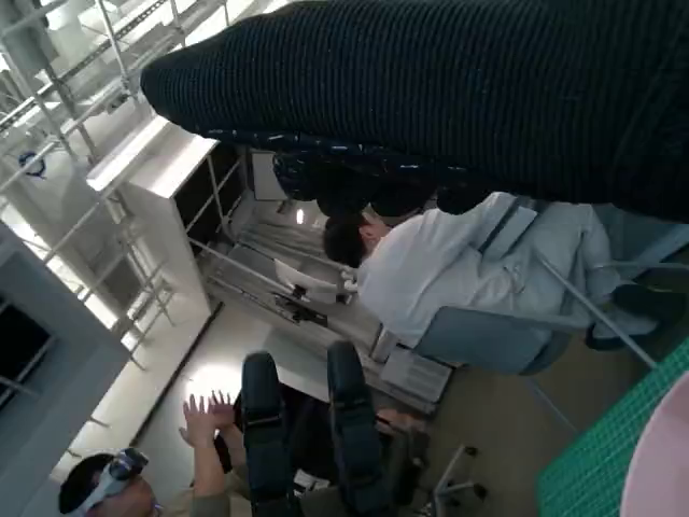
Q1. How far back from the lens is the spot at (382,294) (mm)? No need to be exact.
A1. 1108

Q2. Tell me the distance between the spot at (463,83) and the spot at (369,461). In mm, please. No need to be exact.
A2. 129

Q3. Which sits in front relative to the camera, the spot at (450,134) or the seated person located at (431,270)?
A3. spot at (450,134)

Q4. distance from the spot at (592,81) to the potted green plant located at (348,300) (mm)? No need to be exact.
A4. no potted green plant in this image

